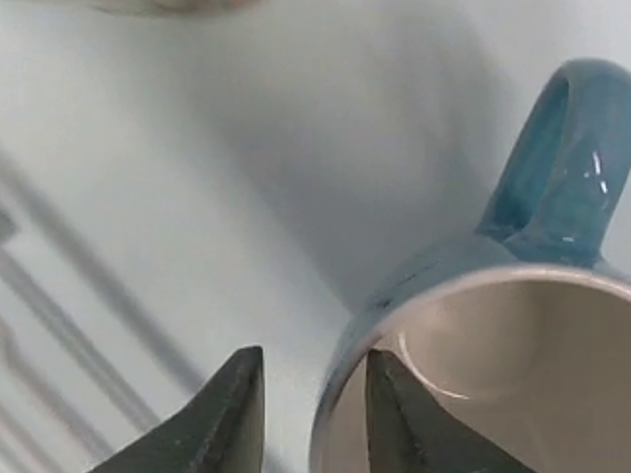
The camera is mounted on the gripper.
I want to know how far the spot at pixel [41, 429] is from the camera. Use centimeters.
About 26.7cm.
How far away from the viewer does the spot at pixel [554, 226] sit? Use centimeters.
Estimated at 15.9cm.
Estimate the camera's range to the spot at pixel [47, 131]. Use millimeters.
248mm from the camera.
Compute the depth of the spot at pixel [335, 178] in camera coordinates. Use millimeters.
241mm from the camera.
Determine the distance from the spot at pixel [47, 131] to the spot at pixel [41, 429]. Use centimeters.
The distance is about 10.5cm.
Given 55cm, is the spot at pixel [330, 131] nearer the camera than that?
yes
